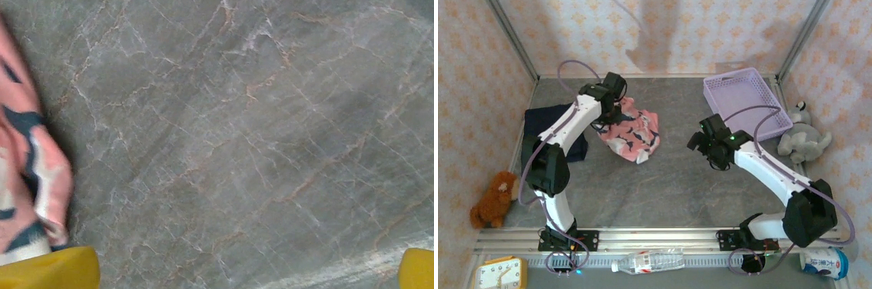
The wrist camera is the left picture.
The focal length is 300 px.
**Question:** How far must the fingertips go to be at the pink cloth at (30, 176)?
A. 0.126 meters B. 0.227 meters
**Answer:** B

